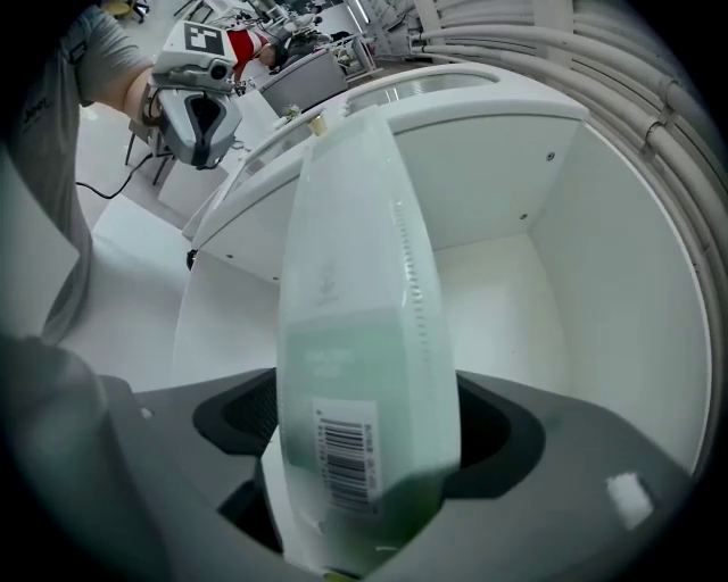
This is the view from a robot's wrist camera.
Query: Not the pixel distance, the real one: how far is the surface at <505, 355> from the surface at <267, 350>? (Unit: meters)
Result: 0.489 meters
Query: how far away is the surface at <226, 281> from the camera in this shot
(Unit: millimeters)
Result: 304 millimeters
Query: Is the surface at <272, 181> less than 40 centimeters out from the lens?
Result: yes
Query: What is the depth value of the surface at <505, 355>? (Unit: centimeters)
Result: 21.6 centimeters
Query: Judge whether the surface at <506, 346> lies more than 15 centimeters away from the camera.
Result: yes
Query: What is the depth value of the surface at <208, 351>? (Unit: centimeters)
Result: 25.2 centimeters
